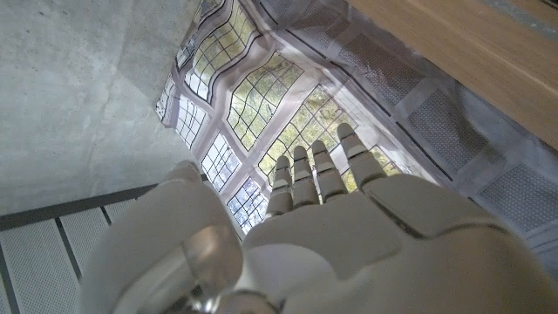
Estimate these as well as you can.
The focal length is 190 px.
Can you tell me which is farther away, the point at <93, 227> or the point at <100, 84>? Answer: the point at <93, 227>
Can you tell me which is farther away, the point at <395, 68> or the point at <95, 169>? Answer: the point at <95, 169>
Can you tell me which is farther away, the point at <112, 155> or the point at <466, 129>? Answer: the point at <112, 155>
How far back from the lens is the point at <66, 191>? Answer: about 1.110 meters
